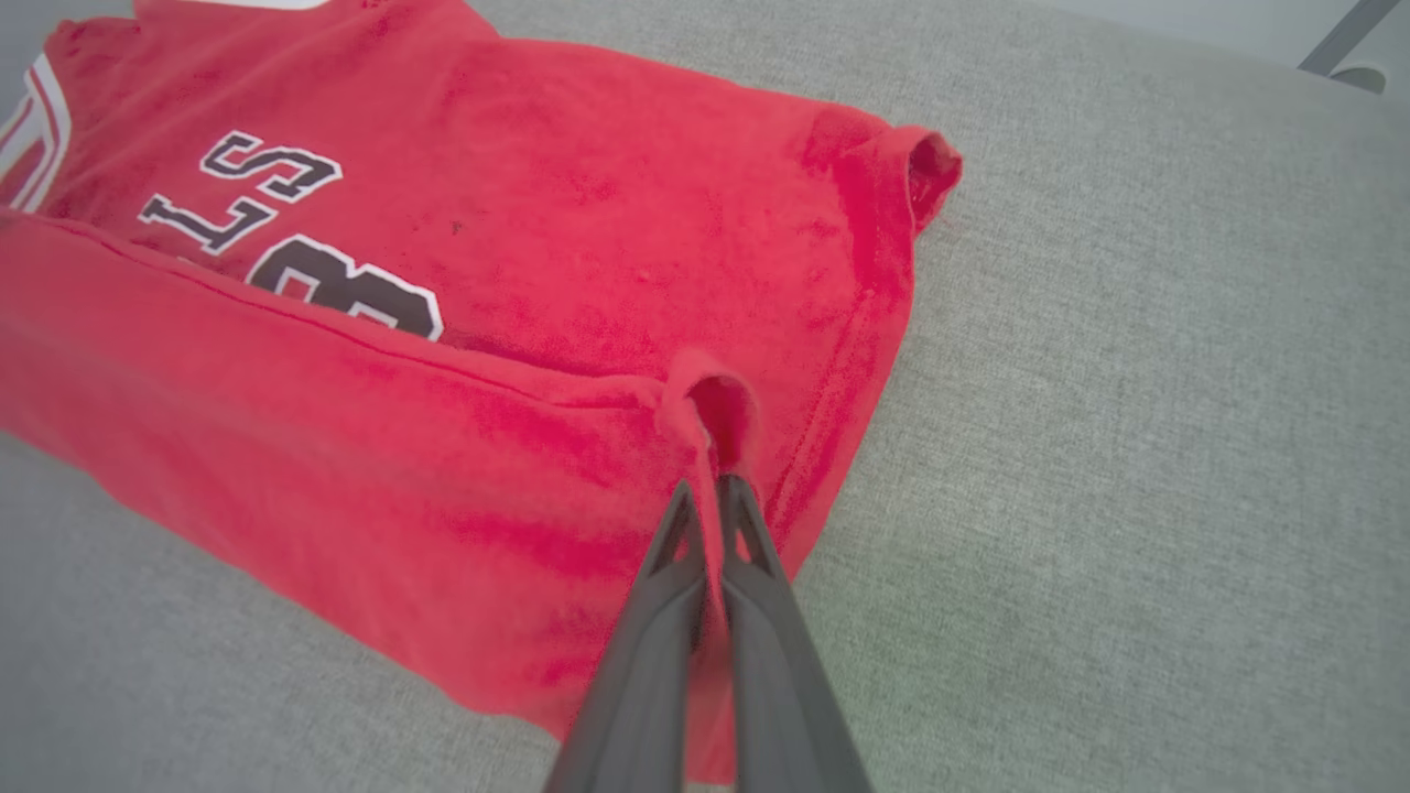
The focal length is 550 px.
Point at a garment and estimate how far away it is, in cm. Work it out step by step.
Location: (614, 221)
Edges: (345, 629), (513, 40)
Size in pixels = sqrt((513 - 345)^2 + (629 - 40)^2) = 612 px
True size ≈ 21.2 cm
Distance = focal length * true size / size in pixels = 550 * 21.2 / 612 = 19.1 cm
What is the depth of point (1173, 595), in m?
0.149
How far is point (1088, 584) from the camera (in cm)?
15.1
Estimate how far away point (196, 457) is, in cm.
17.1
